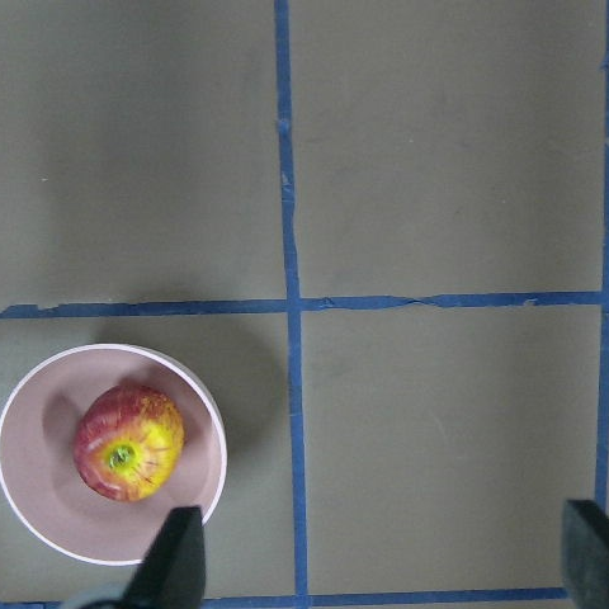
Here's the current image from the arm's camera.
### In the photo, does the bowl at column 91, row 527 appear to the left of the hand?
Yes.

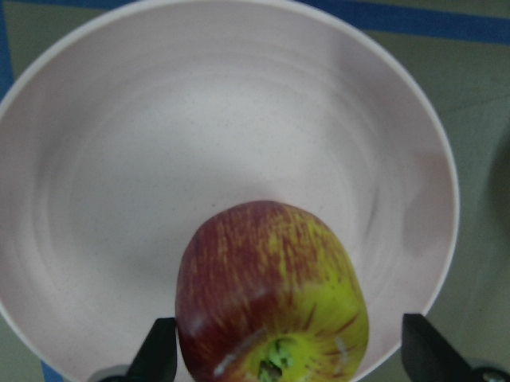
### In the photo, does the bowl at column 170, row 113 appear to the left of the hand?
Yes.

